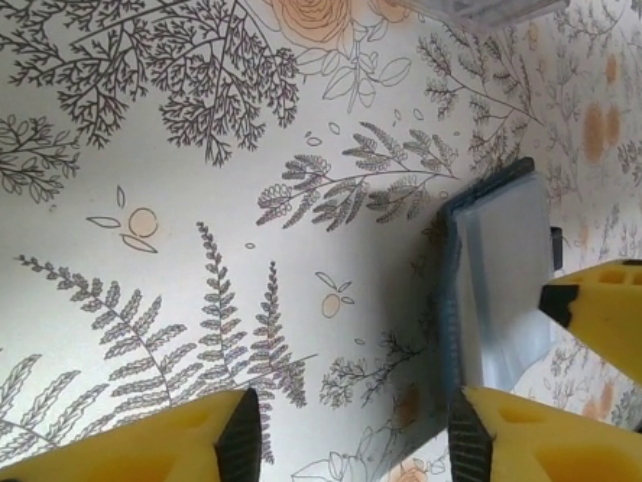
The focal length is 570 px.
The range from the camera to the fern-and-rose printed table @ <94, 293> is 13.1 centimeters.
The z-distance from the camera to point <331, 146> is 18.2 centimeters.
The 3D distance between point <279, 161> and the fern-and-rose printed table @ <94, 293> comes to 6.4 centimeters.
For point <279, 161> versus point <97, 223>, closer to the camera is point <97, 223>.
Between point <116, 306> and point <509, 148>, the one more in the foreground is point <116, 306>.
